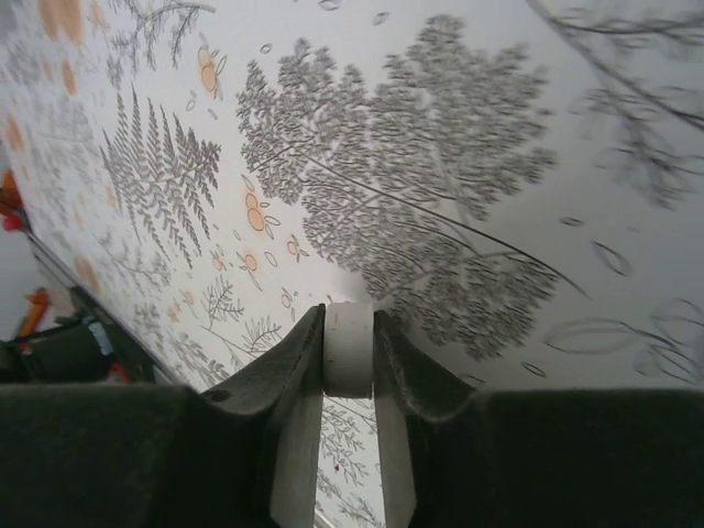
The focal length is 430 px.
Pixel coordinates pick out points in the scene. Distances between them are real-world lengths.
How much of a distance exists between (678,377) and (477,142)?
0.067 metres

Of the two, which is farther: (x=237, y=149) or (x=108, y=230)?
(x=108, y=230)

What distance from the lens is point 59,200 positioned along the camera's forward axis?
419mm

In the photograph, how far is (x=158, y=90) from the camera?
0.208m

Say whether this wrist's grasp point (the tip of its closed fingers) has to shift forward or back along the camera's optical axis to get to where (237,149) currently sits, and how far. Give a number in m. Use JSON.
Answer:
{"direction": "forward", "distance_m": 0.028}

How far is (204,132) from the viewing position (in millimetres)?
191

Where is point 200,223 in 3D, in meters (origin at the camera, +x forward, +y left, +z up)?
(0.222, 0.079, 0.020)

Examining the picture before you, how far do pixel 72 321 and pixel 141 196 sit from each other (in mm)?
262

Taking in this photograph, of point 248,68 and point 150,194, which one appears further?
point 150,194

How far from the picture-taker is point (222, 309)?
23.9 centimetres

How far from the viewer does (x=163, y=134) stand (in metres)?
0.219

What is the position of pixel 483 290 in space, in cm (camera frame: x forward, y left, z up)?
(11.7, -3.5, -0.8)

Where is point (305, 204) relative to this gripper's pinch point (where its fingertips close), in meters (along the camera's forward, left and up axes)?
(0.009, 0.016, 0.040)

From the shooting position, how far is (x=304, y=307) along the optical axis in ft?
0.595

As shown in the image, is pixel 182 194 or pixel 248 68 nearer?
pixel 248 68

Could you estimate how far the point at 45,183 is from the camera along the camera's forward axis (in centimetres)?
44.0

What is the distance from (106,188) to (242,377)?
28.2 centimetres

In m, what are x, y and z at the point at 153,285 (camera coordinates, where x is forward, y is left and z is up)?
(0.306, 0.143, -0.016)

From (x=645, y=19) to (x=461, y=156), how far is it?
0.145 ft

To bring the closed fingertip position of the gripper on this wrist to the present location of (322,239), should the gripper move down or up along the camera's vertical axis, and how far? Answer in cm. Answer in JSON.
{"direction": "up", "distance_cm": 2.8}

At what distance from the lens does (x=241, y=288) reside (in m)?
0.215

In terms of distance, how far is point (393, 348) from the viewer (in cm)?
10.5

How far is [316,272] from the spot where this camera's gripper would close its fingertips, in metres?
0.027

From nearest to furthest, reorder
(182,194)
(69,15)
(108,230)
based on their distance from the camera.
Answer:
1. (182,194)
2. (69,15)
3. (108,230)

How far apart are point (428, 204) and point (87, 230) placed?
369 millimetres

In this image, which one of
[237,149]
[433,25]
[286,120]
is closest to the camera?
[433,25]

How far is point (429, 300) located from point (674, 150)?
2.84 inches
